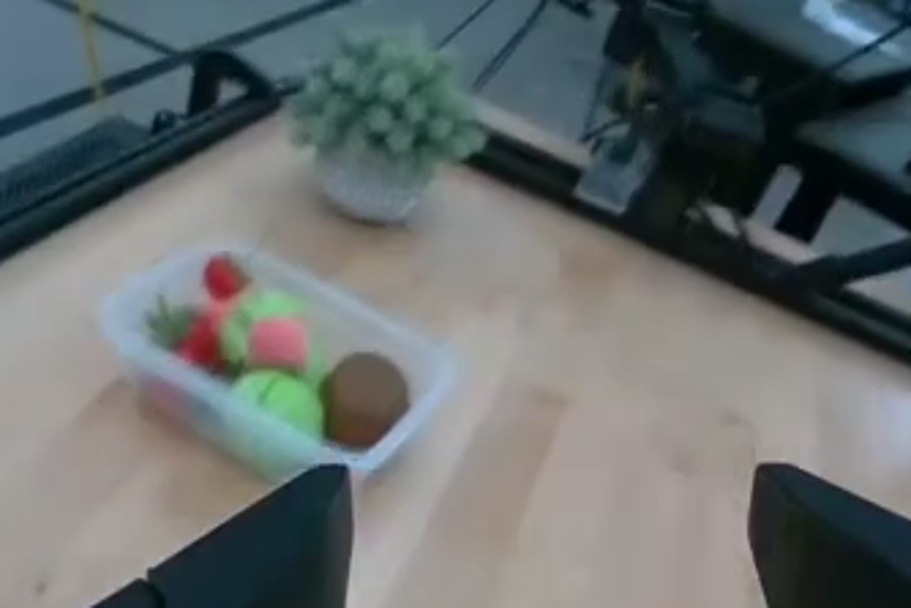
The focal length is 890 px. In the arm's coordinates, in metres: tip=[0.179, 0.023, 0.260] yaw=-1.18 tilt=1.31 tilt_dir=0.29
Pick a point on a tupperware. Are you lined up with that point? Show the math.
Tupperware: at (214, 426)
Going straight down, the gripper lands: below the picture
Offset right in the picture ≈ -0.068 m
Offset up in the picture ≈ 0.267 m
Picture right, in the arm's axes = (cos(yaw), sin(yaw)) = (cos(-1.18), sin(-1.18)) = (0.381, -0.925)
Picture up, in the arm's axes = (-sin(yaw), cos(yaw)) = (0.925, 0.381)
Move = offset right × picture right + offset up × picture up = -0.068 × (0.381, -0.925) + 0.267 × (0.925, 0.381) = (0.221, 0.165) m
Target = tip + move = (0.179, 0.023) + (0.221, 0.165) = (0.400, 0.188) m
Length of the move = √(0.221² + 0.165²) = 0.276 m
Lined up (within 0.02 m)? 0.276 ≥ 0.02, so no
